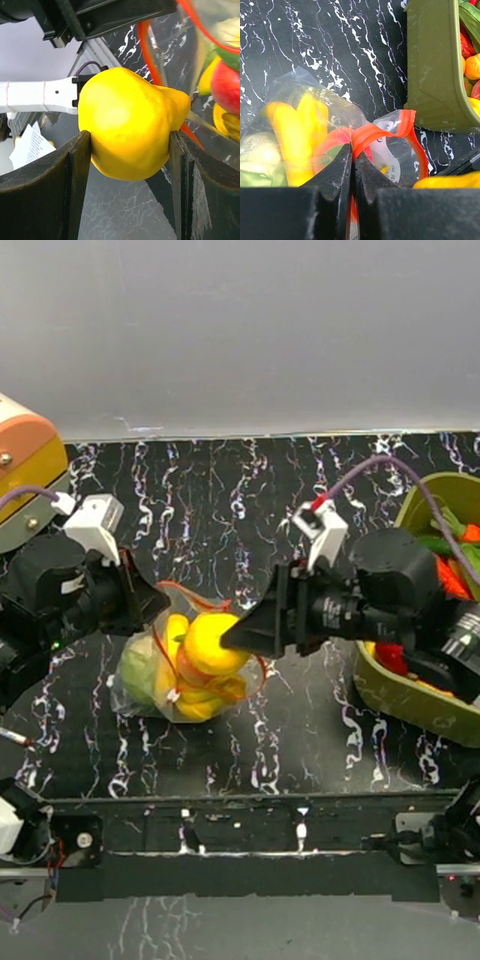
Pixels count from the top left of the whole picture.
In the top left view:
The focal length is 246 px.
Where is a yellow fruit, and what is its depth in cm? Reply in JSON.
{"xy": [128, 118], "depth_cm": 13.2}
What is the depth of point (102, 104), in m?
0.136
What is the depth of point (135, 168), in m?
0.139
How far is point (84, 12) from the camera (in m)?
0.198
